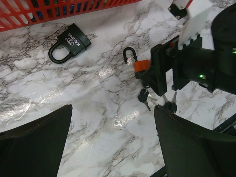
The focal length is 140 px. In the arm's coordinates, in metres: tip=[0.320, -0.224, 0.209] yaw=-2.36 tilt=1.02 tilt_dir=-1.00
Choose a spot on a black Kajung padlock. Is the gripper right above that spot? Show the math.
Black Kajung padlock: at (70, 42)
Spot straight below the gripper: (89, 107)
Gap right in the picture: about -0.045 m
Gap up in the picture: about 0.133 m
Picture right, in the arm's axes = (cos(yaw), sin(yaw)) = (cos(-2.36), sin(-2.36)) = (-0.710, -0.704)
Picture up, in the arm's axes = (-sin(yaw), cos(yaw)) = (0.704, -0.710)
Move = gap right * picture right + gap up * picture up = -0.045 * (-0.710, -0.704) + 0.133 * (0.704, -0.710) = (0.126, -0.063) m
Goal = tip + move = (0.320, -0.224) + (0.126, -0.063) = (0.446, -0.287) m
Distance to move = sqrt(0.126^2 + (-0.063)^2) = 0.141 m
Lined up (within 0.02 m)? 0.141 >= 0.02, so no
